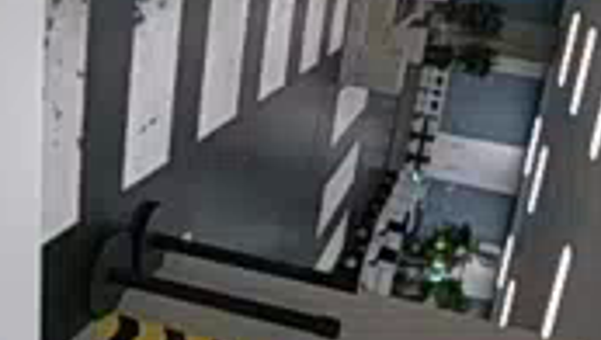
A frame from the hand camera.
Does the spot at pixel (x=92, y=307) sit beyond the 18 feet mark from the camera?
nope
Let me know the depth of the spot at pixel (x=26, y=313). Answer in feet. No need to be exact.
3 feet
Are the camera and the spot at pixel (x=394, y=64) separated by more than 10 feet?
yep
Compare the depth of the spot at pixel (x=540, y=116) and the spot at pixel (x=581, y=317); which is closer to the camera?
the spot at pixel (x=581, y=317)
The spot at pixel (x=224, y=313) vs the spot at pixel (x=22, y=320): is the first one farther from the camera?
yep
What's the distance between the spot at pixel (x=540, y=116) and the spot at pixel (x=581, y=317), in feet? No need to be exact.
20 feet
